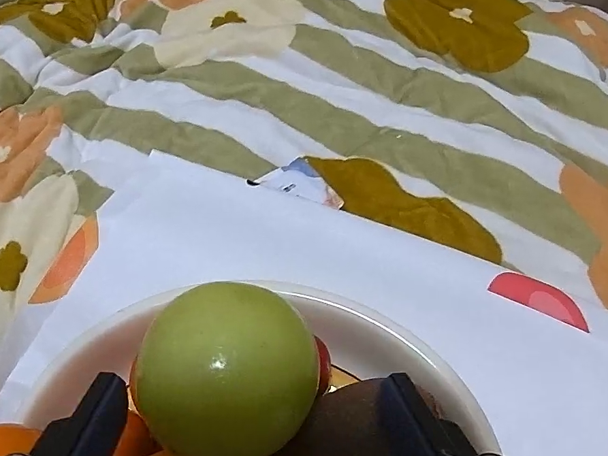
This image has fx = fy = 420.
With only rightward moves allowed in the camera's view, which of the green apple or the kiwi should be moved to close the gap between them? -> The green apple.
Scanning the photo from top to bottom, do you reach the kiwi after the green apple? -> Yes.
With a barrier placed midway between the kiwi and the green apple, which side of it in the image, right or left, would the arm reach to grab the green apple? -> Left.
